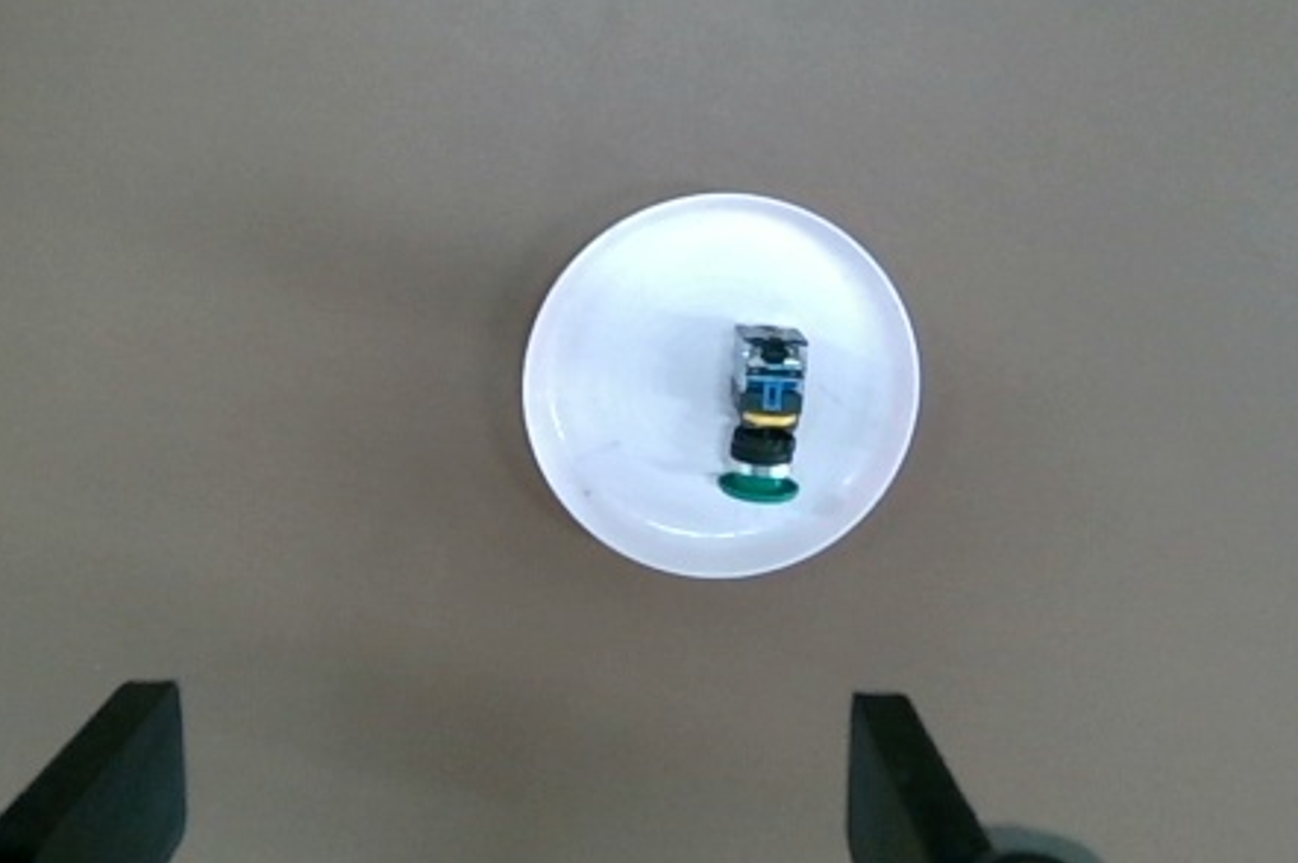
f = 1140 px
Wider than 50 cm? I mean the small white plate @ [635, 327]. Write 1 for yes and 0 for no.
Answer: 0
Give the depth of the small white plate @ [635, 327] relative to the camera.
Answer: Maybe 21.4 in.
